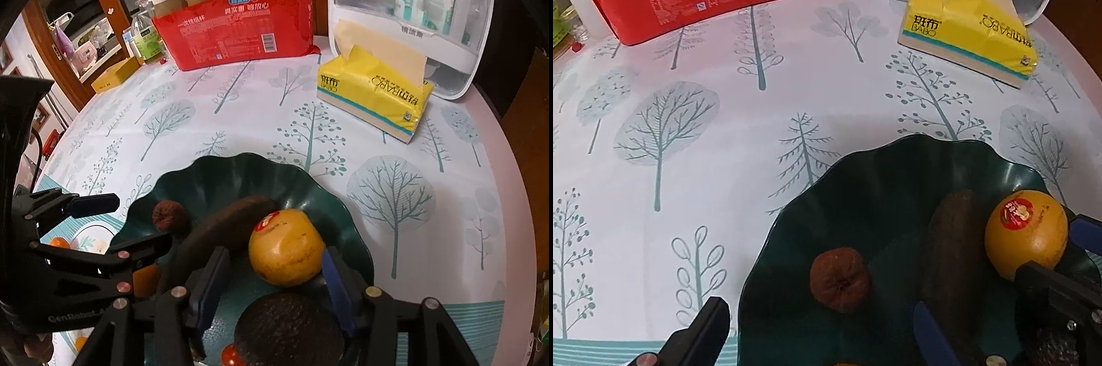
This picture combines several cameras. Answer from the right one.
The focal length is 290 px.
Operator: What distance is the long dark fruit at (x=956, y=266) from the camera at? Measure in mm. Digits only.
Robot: 128
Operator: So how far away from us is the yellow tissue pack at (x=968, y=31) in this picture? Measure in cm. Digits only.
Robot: 19
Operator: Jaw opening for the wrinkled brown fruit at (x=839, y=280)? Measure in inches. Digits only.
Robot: 1
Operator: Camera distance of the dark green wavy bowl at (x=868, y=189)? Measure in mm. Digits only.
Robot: 165
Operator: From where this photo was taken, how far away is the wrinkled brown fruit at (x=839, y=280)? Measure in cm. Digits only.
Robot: 14
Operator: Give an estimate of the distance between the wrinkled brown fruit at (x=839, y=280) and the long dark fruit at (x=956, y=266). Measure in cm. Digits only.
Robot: 6
